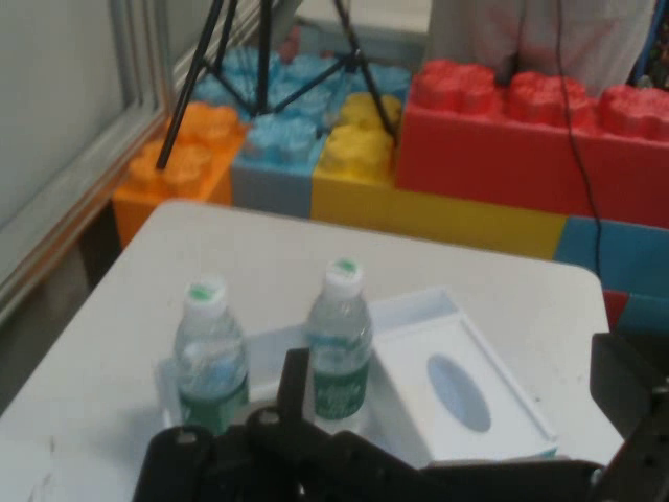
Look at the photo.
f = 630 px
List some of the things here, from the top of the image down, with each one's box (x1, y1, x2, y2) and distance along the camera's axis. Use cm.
black tripod: [157, 0, 395, 170]; 115.0 cm
blue toy block: [222, 47, 281, 84]; 139.1 cm
blue toy block: [282, 54, 344, 91]; 139.4 cm
red toy block: [397, 61, 669, 228]; 103.1 cm
blue toy block: [351, 64, 412, 102]; 137.4 cm
blue toy block: [192, 74, 256, 121]; 129.3 cm
blue toy block: [269, 82, 341, 130]; 125.9 cm
yellow toy block: [339, 93, 402, 130]; 125.9 cm
yellow toy block: [112, 102, 245, 247]; 114.3 cm
blue toy block: [231, 116, 325, 219]; 114.2 cm
yellow toy block: [318, 126, 393, 181]; 112.7 cm
yellow toy block: [310, 166, 395, 231]; 114.0 cm
yellow toy block: [386, 190, 567, 260]; 112.4 cm
blue toy block: [554, 216, 669, 298]; 111.8 cm
plastic water bottle: [306, 259, 372, 433]; 51.9 cm
plastic water bottle: [174, 277, 248, 435]; 49.1 cm
white tray: [156, 288, 557, 467]; 57.1 cm
red toy block: [604, 291, 629, 329]; 118.1 cm
blue toy block: [617, 294, 669, 336]; 118.4 cm

